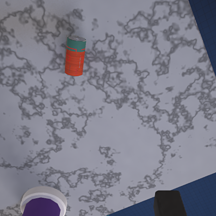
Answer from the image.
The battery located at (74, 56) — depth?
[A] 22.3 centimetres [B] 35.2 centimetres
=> [B]
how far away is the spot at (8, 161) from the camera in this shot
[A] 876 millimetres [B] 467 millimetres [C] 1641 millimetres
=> [B]
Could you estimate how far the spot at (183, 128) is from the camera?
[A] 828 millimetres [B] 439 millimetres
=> [B]
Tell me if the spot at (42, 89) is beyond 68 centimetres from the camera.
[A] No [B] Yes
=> [A]
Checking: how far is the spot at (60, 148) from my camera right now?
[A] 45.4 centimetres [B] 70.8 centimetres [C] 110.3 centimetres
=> [A]
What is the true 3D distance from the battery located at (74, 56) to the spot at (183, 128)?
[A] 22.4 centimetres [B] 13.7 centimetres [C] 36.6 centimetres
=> [A]
